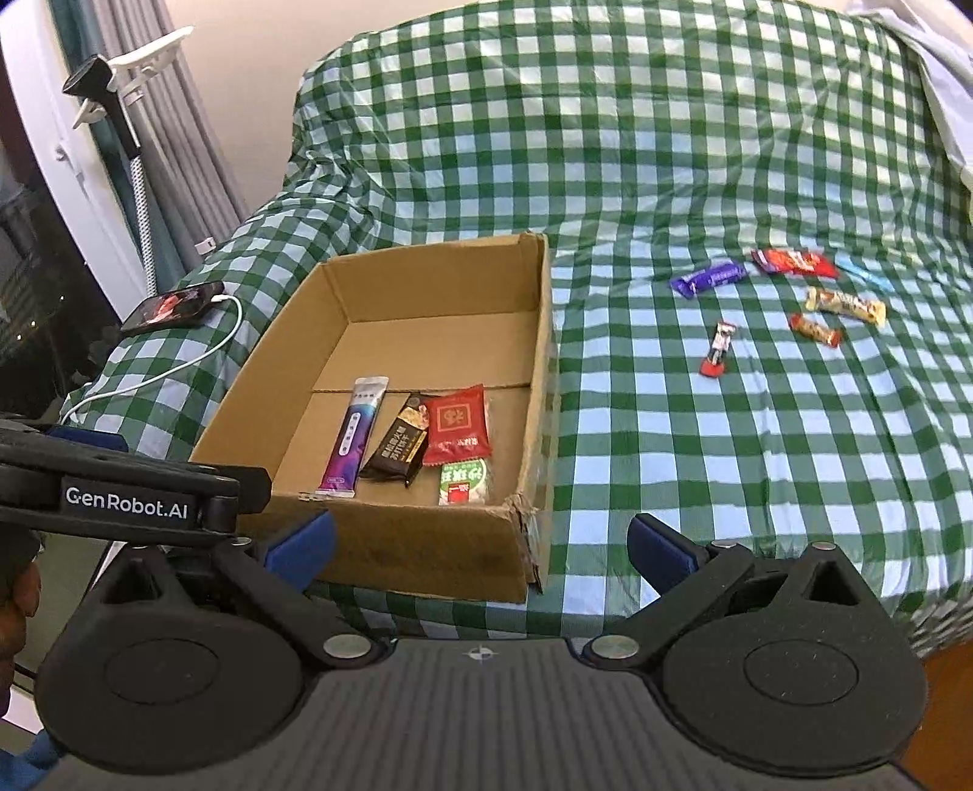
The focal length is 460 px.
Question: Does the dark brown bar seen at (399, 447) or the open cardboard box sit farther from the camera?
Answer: the dark brown bar

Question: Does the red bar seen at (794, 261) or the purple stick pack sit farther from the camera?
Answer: the red bar

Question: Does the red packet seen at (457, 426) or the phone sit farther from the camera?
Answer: the phone

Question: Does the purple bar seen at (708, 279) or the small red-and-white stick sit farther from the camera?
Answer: the purple bar

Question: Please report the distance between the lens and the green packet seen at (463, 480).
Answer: ~36.1 cm

